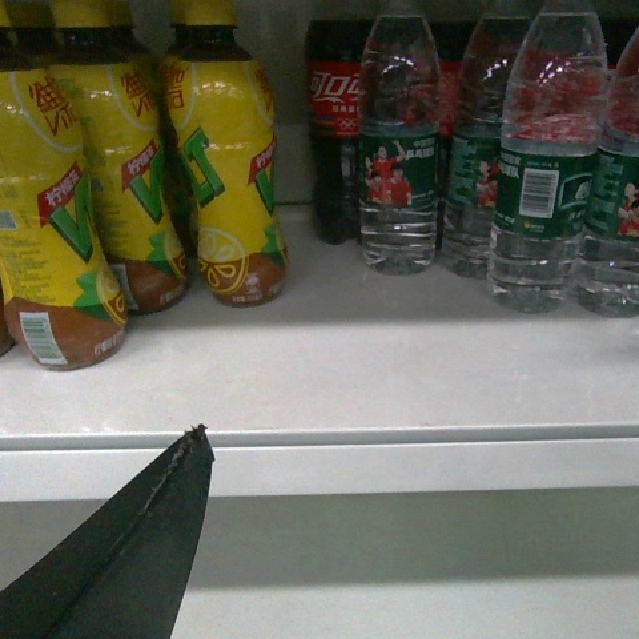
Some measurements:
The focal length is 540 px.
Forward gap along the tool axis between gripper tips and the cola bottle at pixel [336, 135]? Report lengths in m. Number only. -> 0.399
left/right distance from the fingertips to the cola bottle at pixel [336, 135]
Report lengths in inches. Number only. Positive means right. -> -1.7
